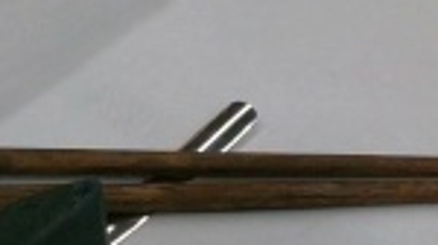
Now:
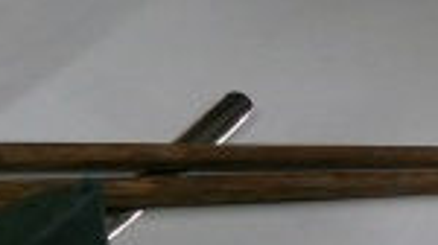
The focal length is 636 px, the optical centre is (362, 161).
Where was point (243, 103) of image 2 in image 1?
[247, 112]
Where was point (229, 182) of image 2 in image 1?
[233, 189]
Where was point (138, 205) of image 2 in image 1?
[144, 211]
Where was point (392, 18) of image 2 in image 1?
[392, 32]
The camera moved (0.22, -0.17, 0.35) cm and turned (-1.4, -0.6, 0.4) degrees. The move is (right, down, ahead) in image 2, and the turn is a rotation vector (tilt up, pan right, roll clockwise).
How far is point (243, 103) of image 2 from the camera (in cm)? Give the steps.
In image 1: (247, 112)
Lens distortion: small
Corrected for the turn = (247, 112) rotated by (1.4, 0.6, -0.4) degrees = (253, 97)
Parallax in x = 253 - 243 = 10 px
Pixels from centre = 253 - 362 = -109 px
Depth = (focal length * move right - pixels from centre * move ahead) / parallax = (636 * 0.22 - (-109) * 0.35) / 10 = (139.92 - (-38.15)) / 10 = 178.07 / 10 = 17.8 cm
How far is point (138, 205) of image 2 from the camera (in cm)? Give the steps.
In image 1: (144, 211)
Lens distortion: small
Corrected for the turn = (144, 211) rotated by (1.4, 0.6, -0.4) degrees = (152, 197)
Parallax in x = 152 - 138 = 14 px
Pixels from centre = 152 - 362 = -210 px
Depth = (focal length * move right - pixels from centre * move ahead) / parallax = (636 * 0.22 - (-210) * 0.35) / 14 = (139.92 - (-73.5)) / 14 = 213.42 / 14 = 15.2 cm
